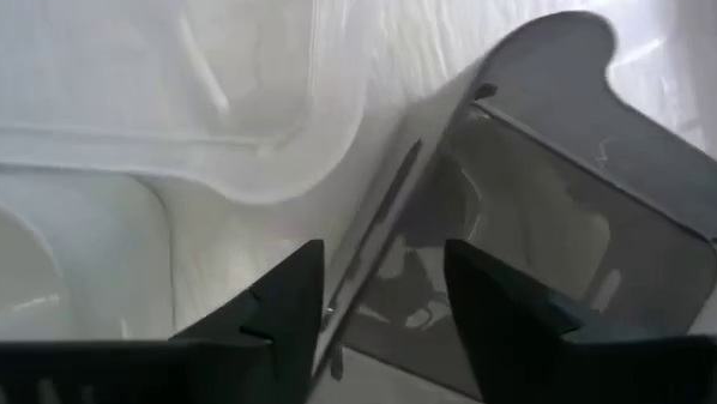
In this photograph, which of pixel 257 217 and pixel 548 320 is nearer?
pixel 548 320

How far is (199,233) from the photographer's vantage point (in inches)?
6.13

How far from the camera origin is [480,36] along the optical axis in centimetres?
15.6

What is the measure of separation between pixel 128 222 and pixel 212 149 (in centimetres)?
4.4

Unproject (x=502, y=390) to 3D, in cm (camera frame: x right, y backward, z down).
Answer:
(2.8, -7.6, 3.7)

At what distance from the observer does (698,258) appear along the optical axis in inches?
6.46

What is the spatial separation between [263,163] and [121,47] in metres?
0.065

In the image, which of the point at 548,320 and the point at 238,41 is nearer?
the point at 548,320

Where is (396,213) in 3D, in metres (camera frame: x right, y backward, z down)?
(0.015, -0.151, 0.005)

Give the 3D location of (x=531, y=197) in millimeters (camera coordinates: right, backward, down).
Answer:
(68, -152, -2)

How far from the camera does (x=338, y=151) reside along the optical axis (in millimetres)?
157

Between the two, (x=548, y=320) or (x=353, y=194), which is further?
(x=353, y=194)

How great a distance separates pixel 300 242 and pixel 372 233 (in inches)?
1.24

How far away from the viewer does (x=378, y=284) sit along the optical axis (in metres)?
0.153

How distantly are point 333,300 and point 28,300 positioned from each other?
120 mm

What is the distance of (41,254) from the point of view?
0.149m

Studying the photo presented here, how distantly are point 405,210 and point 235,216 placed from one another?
68 millimetres

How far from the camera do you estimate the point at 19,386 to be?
0.114ft

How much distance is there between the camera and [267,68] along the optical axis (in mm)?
148

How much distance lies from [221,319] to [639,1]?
0.662ft

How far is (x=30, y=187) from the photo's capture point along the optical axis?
14.4 centimetres
